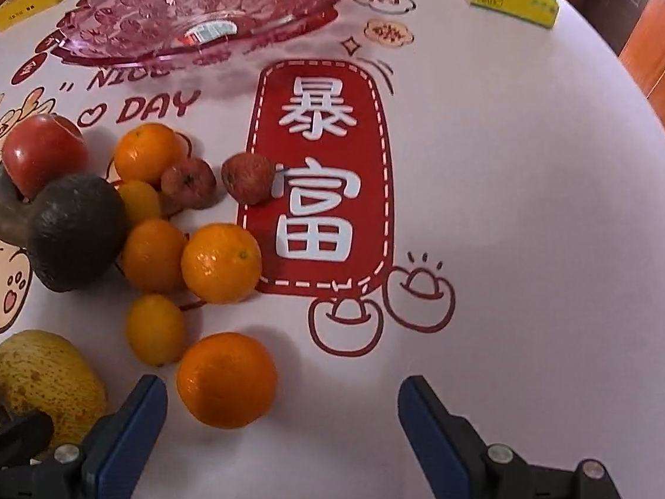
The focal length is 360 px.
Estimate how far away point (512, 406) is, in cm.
16.4
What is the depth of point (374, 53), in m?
0.266
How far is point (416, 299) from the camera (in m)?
0.189
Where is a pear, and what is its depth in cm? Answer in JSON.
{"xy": [43, 387], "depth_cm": 13.1}
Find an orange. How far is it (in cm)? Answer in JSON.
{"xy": [226, 371], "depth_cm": 14.7}
